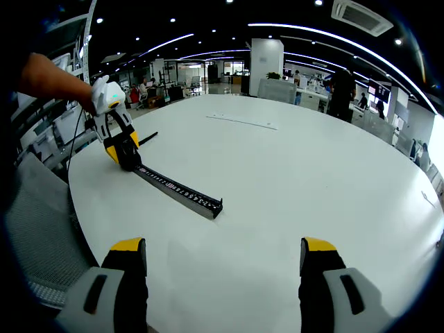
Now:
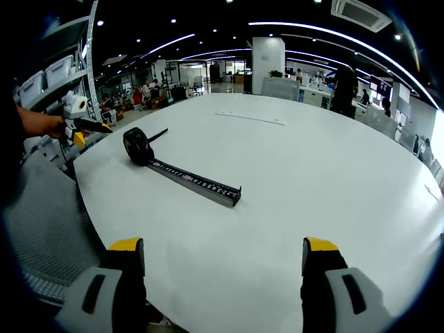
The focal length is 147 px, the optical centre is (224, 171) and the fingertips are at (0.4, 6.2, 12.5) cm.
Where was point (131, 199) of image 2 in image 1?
[117, 205]
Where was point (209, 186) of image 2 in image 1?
[191, 196]
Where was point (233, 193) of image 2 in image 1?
[214, 205]
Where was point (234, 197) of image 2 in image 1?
[214, 209]
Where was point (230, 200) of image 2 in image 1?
[211, 211]
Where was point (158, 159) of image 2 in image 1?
[144, 165]
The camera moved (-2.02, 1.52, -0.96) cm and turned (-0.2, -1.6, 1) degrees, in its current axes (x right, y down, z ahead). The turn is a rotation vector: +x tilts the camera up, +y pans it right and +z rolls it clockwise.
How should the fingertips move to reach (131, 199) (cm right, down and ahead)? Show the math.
Same point in image 1: (117, 205)
Lens distortion: too large to triangulate
Depth by eye ≈ 23.2 cm
Right of the camera ≈ -17.4 cm
Down from the camera ≈ 5.2 cm
From the fingertips = (right, down, depth) - fingertips = (-17.4, 5.2, 23.2) - (0.4, 6.2, 12.5) = (-17.8, -1.0, 10.7) cm
Between the fingers? no
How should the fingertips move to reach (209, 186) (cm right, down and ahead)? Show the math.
Same point in image 1: (191, 196)
Lens distortion: too large to triangulate
Depth by eye ≈ 24.0 cm
Right of the camera = (x - centre x) · depth / focal length = (209 - 224) · 24.0 / 147 = -2.4 cm
Down from the camera = (y - centre y) · depth / focal length = (186 - 171) · 24.0 / 147 = 2.4 cm
From the fingertips = (right, down, depth) - fingertips = (-2.4, 2.4, 24.0) - (0.4, 6.2, 12.5) = (-2.8, -3.8, 11.5) cm
Between the fingers? no
